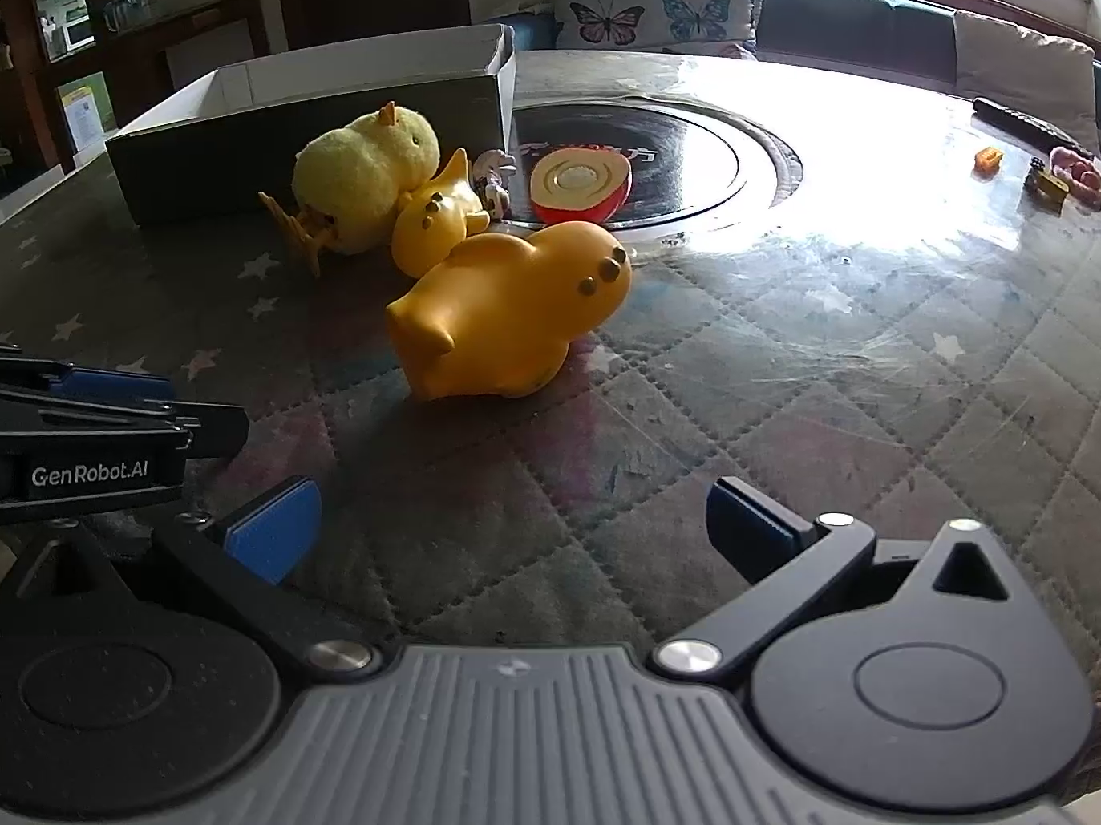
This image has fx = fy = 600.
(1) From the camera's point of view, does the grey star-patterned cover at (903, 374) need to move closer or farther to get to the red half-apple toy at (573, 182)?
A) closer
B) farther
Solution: B)
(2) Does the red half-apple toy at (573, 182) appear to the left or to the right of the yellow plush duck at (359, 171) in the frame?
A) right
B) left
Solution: A)
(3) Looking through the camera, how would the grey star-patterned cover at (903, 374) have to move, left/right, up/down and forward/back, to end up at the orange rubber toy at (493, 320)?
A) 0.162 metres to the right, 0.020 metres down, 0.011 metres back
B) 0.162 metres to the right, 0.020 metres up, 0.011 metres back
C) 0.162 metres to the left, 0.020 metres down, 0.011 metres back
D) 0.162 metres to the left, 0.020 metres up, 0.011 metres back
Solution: D)
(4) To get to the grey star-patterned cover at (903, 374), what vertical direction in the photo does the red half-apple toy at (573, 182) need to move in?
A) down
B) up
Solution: A)
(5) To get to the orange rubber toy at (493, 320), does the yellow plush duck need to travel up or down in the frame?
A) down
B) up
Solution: A)
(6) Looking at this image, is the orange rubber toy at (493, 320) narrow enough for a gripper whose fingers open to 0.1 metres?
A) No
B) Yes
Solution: B)
